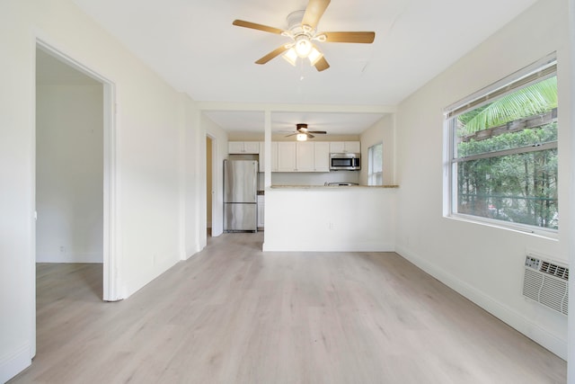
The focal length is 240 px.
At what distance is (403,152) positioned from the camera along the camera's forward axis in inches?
143

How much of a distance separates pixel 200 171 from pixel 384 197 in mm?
3037

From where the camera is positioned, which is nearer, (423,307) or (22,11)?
(22,11)

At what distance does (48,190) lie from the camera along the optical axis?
10.5 ft

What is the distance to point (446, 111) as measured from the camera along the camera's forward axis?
263 cm

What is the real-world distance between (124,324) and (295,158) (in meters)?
4.55

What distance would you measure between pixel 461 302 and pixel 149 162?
339cm

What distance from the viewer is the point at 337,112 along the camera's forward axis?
385 cm

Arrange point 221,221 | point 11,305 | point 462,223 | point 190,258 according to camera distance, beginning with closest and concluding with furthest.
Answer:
1. point 11,305
2. point 462,223
3. point 190,258
4. point 221,221

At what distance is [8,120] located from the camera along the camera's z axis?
51.3 inches

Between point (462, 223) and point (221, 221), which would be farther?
point (221, 221)

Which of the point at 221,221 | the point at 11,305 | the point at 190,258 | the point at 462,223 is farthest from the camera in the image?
the point at 221,221

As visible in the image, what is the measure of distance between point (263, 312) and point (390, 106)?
3.49m

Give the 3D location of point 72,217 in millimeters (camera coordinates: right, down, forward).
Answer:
(-2846, 333, 3217)

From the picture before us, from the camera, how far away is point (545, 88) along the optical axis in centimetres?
167

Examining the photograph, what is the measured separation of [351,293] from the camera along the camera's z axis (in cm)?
237

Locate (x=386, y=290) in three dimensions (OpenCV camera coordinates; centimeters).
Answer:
(99, 99, 243)

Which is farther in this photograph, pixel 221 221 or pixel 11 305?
pixel 221 221

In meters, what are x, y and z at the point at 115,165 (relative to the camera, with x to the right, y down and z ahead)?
(-1.53, -0.23, 2.16)

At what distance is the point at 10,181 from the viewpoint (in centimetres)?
131

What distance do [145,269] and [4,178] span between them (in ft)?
5.23

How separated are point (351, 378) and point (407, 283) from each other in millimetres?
1585

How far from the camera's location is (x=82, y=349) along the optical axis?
5.10ft
